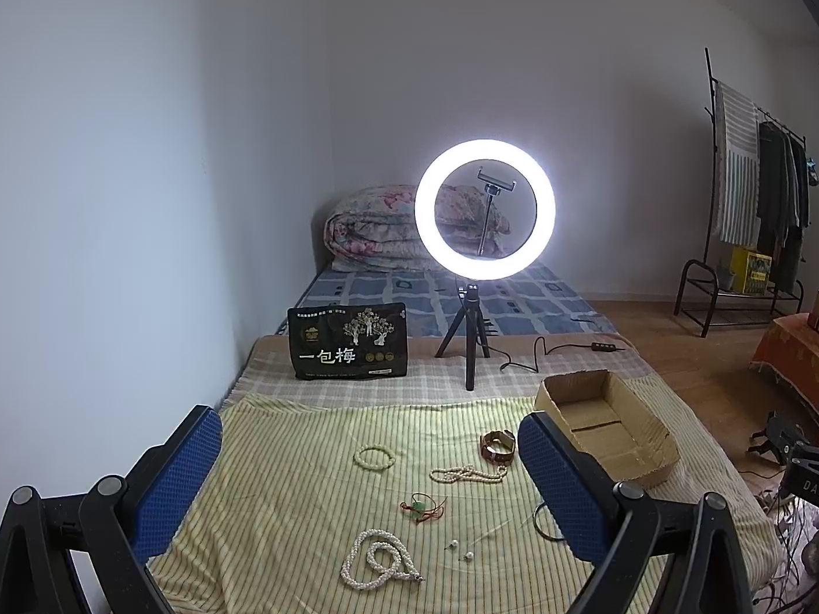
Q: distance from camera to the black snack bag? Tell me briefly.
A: Maybe 710 mm.
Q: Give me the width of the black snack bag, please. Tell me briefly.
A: 148 mm, roughly.
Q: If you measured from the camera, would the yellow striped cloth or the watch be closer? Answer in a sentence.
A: Pretty sure it's the yellow striped cloth.
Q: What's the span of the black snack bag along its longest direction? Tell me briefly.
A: Somewhere around 238 mm.
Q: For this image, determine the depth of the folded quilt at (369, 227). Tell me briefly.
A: Somewhere near 1368 mm.
